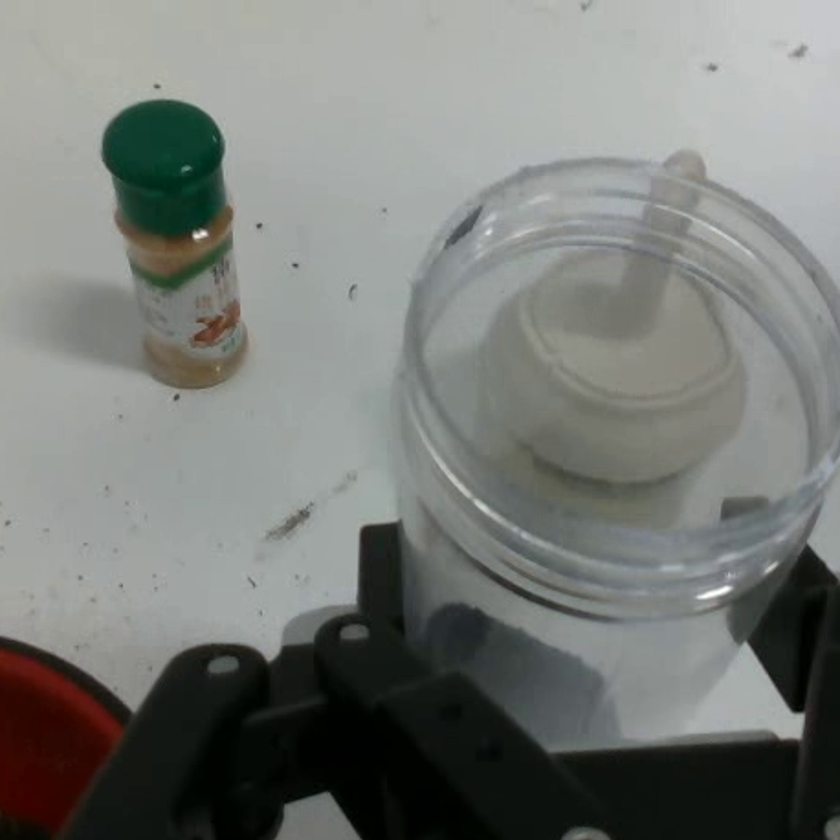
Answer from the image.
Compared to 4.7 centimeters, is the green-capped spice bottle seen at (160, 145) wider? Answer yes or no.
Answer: no
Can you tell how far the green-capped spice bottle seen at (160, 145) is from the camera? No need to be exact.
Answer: 33 centimeters
